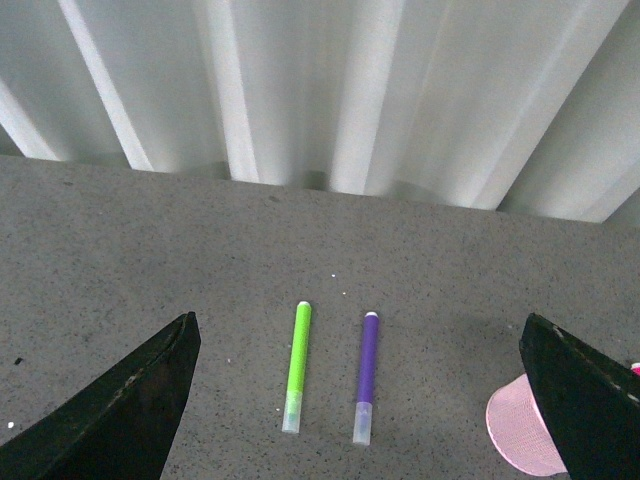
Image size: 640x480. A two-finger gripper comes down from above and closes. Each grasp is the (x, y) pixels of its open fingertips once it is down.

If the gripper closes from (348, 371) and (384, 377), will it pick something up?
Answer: Yes

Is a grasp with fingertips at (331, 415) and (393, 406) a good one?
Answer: Yes

